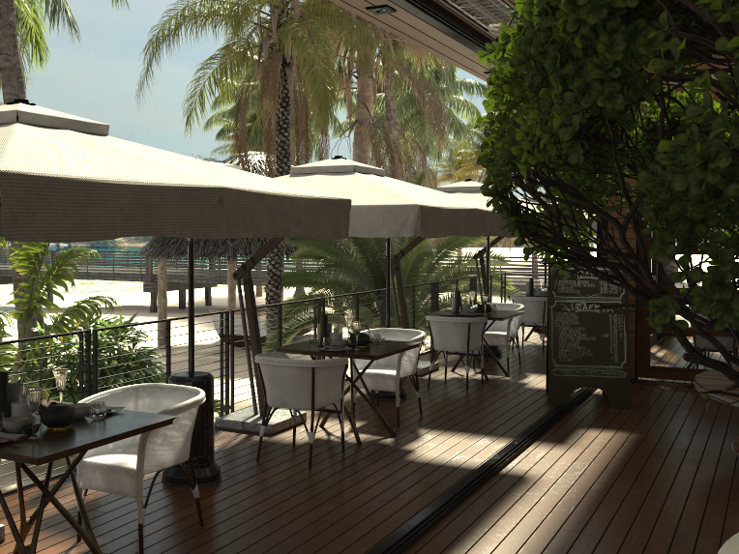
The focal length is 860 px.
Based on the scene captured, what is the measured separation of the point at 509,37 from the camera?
5.54 feet

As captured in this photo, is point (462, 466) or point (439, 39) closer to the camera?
point (439, 39)

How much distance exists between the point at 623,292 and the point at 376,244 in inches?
317

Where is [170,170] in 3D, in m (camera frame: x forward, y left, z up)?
(3.57, 0.84, 0.45)

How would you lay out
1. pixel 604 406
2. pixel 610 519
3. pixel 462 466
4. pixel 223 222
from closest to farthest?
pixel 223 222 → pixel 610 519 → pixel 462 466 → pixel 604 406

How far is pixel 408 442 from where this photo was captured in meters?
6.98

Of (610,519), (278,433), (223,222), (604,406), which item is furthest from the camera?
(604,406)

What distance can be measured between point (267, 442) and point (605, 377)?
3.52 meters

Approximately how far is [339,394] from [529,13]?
16.9 ft

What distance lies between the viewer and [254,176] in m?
4.36

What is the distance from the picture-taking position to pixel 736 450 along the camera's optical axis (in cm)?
680

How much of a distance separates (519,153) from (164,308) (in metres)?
26.8

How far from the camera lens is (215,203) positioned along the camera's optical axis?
349 cm

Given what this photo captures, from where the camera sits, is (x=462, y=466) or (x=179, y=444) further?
(x=462, y=466)

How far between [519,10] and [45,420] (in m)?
3.17

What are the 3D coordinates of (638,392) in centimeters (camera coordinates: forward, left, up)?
(933, -286, -122)

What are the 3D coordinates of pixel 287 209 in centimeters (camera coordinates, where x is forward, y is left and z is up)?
(402, 39, 32)

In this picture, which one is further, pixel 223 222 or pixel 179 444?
pixel 179 444

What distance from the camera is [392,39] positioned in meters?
20.6

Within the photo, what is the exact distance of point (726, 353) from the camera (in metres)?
2.21

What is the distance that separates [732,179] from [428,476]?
5.10 metres

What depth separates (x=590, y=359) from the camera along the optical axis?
857 cm

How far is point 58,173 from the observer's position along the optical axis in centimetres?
273
